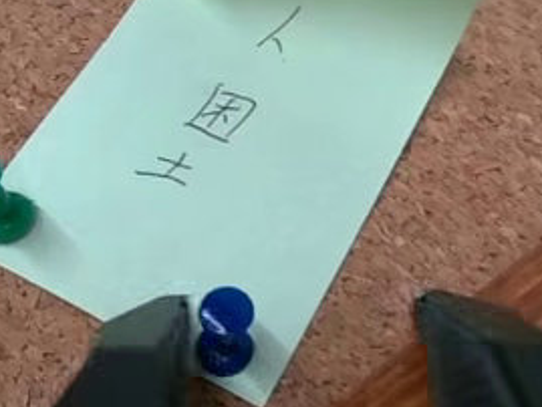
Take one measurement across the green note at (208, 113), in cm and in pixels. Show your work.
Actual size ≈ 5.1 cm
Opposite edges: (98, 54), (373, 203)
Apparent size = √((373 − 98)² + (203 − 54)²) = 313 px
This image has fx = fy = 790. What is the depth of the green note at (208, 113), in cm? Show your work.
Distance from the camera = focal length × actual size ÷ apparent size = 790 × 5.1 ÷ 313 = 12.9 cm
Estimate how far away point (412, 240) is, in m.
0.116
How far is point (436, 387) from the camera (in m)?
0.091
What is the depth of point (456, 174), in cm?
12.1
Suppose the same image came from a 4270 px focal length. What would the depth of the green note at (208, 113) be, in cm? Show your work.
Distance from the camera = focal length × actual size ÷ apparent size = 4270 × 5.1 ÷ 313 = 69.6 cm
